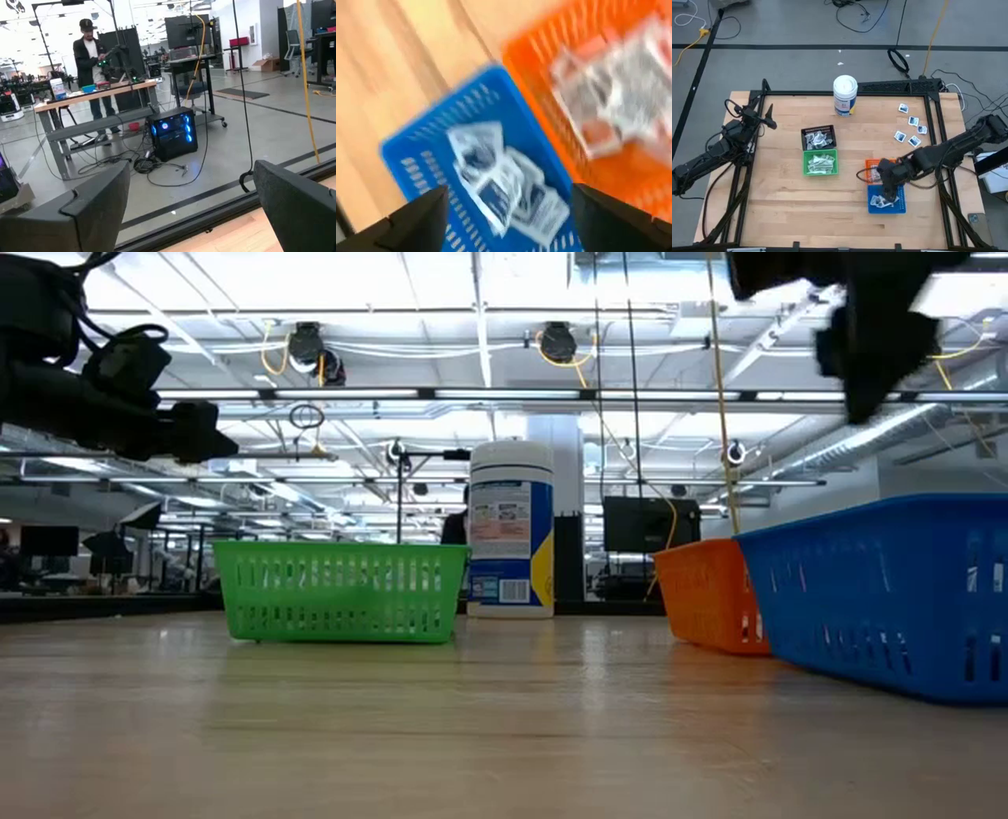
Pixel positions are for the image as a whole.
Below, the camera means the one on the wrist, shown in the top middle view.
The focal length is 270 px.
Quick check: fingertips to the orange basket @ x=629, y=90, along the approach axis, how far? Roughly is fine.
8 cm
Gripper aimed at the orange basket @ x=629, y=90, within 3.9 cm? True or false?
False
